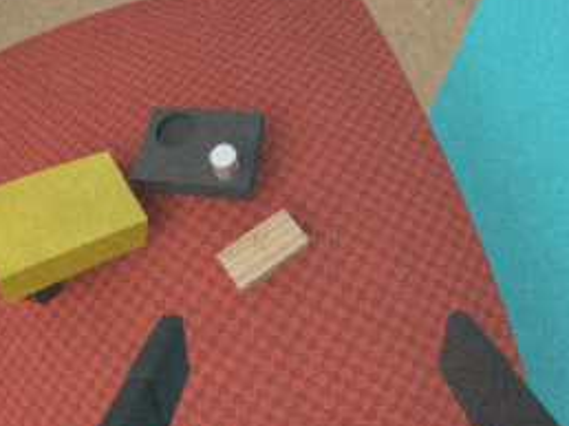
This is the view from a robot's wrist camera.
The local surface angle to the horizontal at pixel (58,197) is 28 deg.
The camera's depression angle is 67 deg.
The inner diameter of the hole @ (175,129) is 4 centimetres.
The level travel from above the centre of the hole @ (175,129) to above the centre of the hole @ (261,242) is 14 centimetres.
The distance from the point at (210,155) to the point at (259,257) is 9 centimetres.
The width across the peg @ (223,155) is 2 centimetres.
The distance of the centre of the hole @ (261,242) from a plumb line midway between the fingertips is 10 centimetres.
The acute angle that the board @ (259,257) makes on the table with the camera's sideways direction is 37 deg.
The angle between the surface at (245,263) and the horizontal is 1 deg.
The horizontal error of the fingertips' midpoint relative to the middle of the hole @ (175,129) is 24 centimetres.
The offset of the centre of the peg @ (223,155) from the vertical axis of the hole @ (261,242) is 7 centimetres.
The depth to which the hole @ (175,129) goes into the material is 1 centimetre.
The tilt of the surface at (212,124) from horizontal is 0 deg.
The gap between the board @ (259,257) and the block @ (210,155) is 3 centimetres.
